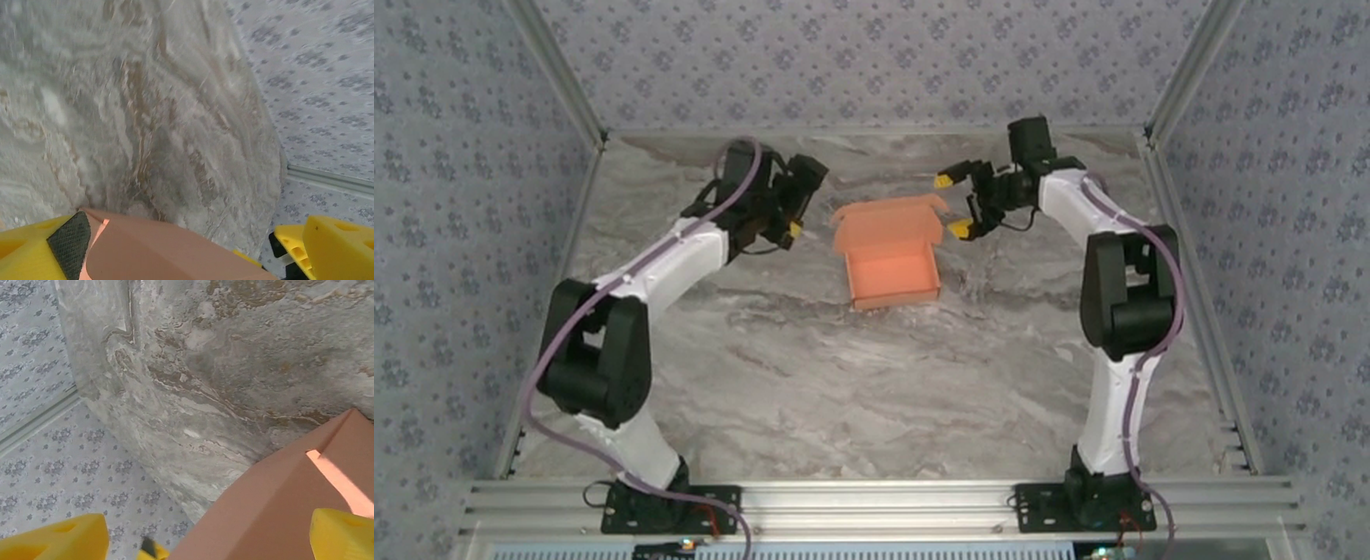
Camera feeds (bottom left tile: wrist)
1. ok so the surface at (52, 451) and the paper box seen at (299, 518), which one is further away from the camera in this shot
the surface at (52, 451)
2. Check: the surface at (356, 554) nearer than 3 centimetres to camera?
no
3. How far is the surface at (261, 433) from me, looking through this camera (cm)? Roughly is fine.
24 centimetres
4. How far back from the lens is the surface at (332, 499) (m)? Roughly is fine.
0.13 metres
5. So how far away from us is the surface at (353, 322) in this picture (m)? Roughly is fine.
0.12 metres
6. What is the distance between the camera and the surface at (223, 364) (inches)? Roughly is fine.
8 inches
